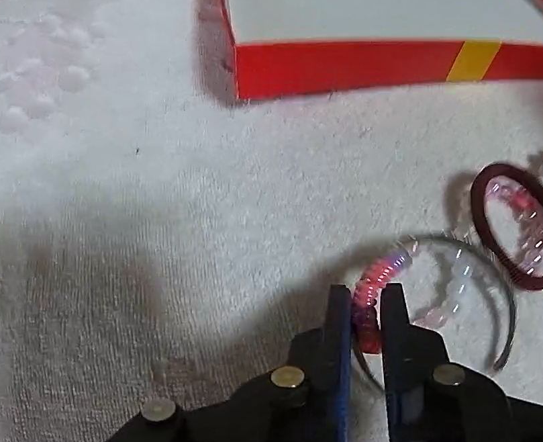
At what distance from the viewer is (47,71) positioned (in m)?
0.221

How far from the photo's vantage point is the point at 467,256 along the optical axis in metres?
0.149

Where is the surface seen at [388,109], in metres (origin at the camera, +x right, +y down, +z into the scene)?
(0.058, -0.056, 0.194)

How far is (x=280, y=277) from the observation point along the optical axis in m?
0.150

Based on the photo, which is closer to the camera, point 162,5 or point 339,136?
point 339,136

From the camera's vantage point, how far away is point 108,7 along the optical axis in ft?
0.847

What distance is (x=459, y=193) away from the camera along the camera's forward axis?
0.166 meters

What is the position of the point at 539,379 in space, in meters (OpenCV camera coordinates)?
(0.095, 0.062, 0.120)

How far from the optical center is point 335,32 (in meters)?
0.221

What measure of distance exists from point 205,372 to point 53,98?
175 millimetres

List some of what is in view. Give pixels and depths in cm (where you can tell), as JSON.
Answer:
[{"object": "thin metal bangle", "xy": [506, 321]}, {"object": "maroon ring", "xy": [520, 226]}, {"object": "shallow red box", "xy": [427, 59], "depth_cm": 18.6}]

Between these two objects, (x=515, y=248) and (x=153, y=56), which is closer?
(x=515, y=248)

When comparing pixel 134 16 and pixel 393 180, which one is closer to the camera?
pixel 393 180

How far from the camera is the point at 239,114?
197 millimetres

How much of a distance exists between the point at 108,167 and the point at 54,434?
0.117 meters

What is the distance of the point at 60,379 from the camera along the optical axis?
5.08 inches

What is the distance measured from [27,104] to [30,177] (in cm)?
5.9
